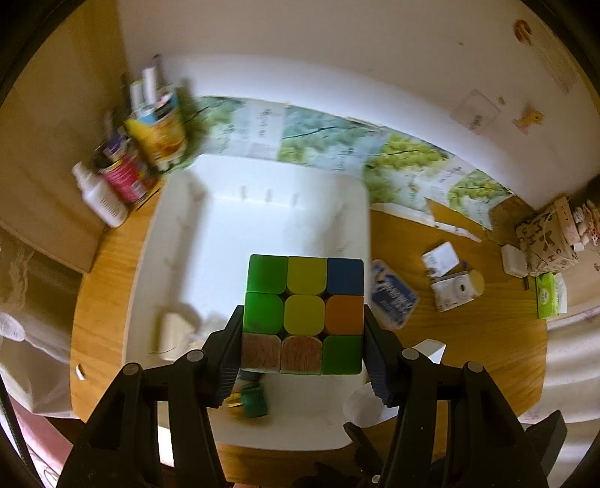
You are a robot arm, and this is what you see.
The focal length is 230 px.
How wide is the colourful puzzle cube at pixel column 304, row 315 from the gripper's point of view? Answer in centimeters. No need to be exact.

roughly 5 cm

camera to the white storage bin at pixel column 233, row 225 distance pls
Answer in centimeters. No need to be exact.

Estimated at 32 cm.

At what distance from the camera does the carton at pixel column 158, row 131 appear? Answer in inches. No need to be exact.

Roughly 10 in.

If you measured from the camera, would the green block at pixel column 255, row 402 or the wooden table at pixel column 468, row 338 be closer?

It looks like the green block is nearer.

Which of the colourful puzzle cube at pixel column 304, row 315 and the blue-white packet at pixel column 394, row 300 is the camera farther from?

I think the blue-white packet.

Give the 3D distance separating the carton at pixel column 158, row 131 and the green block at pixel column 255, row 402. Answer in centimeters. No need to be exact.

It comes to 37 cm.

